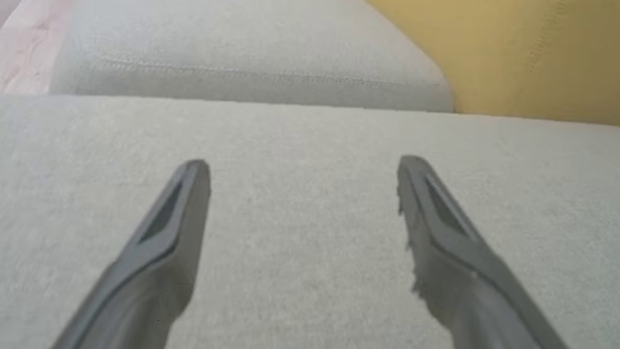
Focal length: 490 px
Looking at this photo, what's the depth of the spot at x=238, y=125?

approximately 16.0 inches

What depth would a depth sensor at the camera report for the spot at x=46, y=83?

approximately 44.4 inches

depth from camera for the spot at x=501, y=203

approximately 14.7 inches

